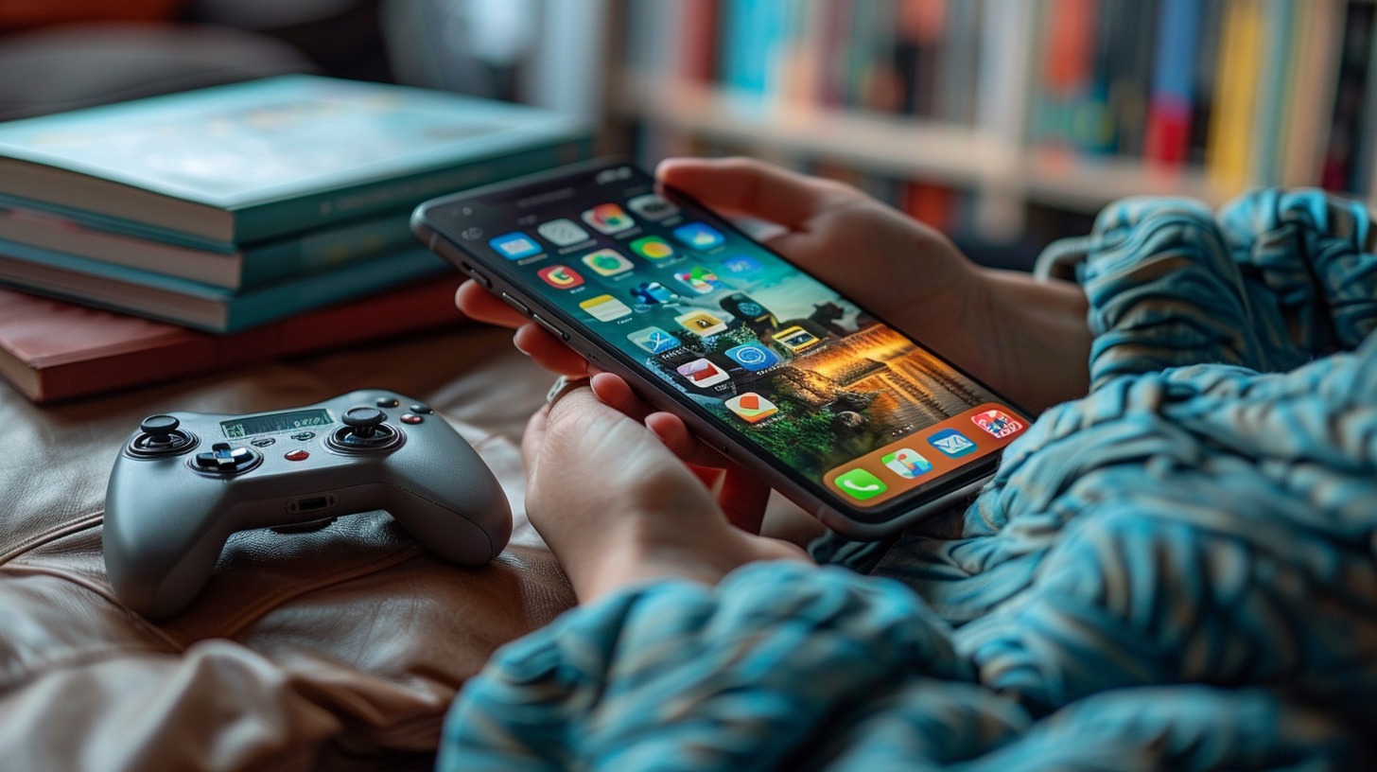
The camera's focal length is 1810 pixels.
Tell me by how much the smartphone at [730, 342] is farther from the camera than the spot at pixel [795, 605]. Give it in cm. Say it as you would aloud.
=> Twelve centimetres
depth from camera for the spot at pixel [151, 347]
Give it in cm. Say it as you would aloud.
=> Forty-seven centimetres
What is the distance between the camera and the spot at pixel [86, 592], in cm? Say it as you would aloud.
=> Thirty-seven centimetres
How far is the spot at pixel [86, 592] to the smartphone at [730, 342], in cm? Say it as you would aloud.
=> Sixteen centimetres
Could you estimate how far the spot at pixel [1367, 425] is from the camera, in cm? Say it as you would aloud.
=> Thirty-one centimetres
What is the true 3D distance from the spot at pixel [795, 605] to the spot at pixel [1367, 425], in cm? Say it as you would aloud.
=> Ten centimetres
